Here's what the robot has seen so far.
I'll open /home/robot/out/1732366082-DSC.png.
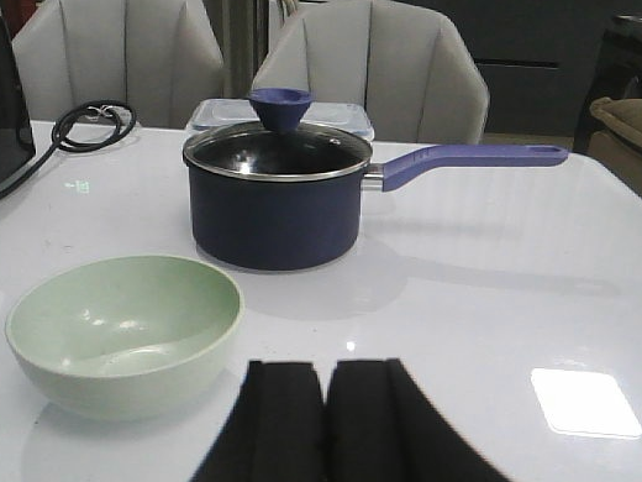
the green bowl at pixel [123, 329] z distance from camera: 45.2 centimeters
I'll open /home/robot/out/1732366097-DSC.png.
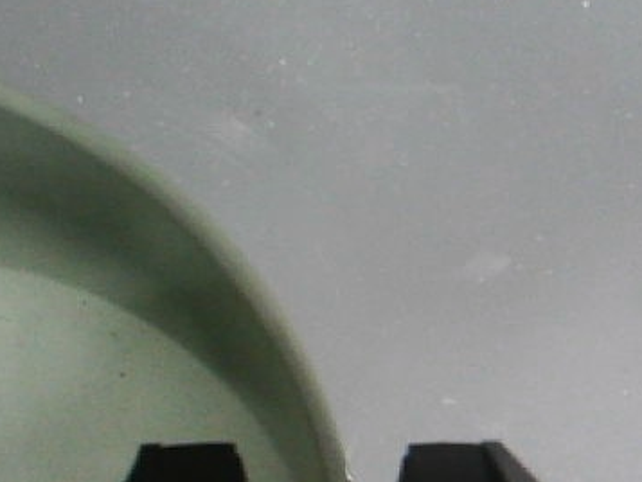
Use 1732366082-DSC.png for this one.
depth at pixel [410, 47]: 126.8 centimeters
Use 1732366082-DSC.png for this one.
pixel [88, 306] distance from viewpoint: 43.5 centimeters
